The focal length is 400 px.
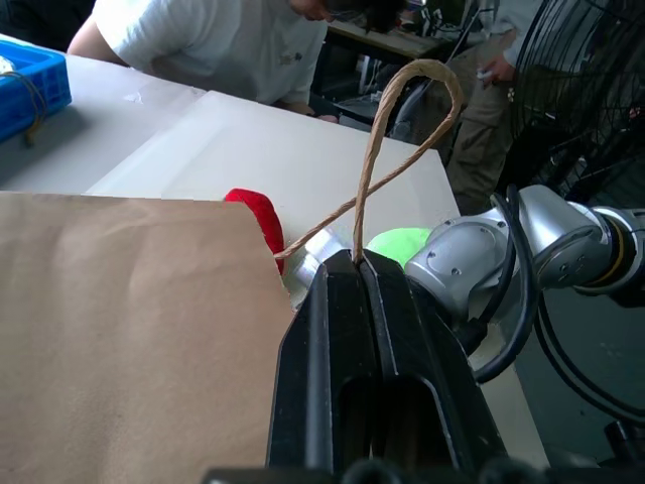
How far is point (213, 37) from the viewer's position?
703 mm

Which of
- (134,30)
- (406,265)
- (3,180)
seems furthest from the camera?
(134,30)

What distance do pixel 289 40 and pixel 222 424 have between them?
87.3 cm

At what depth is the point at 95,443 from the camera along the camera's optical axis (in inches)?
3.85

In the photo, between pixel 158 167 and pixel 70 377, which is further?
pixel 158 167

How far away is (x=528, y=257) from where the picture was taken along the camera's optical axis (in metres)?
0.20

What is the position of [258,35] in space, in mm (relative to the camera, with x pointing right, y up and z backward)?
(-121, 397, -750)

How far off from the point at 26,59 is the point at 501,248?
0.51m

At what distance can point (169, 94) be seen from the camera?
1.898ft

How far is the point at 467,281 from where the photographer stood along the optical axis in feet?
0.70

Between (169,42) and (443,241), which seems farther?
(169,42)

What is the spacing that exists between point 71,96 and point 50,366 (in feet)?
1.52

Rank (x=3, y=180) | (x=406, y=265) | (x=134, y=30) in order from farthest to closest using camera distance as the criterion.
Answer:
1. (x=134, y=30)
2. (x=3, y=180)
3. (x=406, y=265)

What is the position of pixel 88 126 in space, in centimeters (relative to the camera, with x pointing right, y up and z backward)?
(-26.0, 13.0, -43.6)

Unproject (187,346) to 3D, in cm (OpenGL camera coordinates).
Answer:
(-4.1, -3.2, -12.2)

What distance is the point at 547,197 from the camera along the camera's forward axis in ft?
0.81

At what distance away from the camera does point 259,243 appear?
0.591 feet

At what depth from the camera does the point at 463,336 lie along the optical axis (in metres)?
0.21

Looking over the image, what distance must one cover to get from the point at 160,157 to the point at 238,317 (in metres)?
0.35

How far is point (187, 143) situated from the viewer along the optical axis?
467mm

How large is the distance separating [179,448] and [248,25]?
777 mm

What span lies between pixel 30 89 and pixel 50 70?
0.148 feet
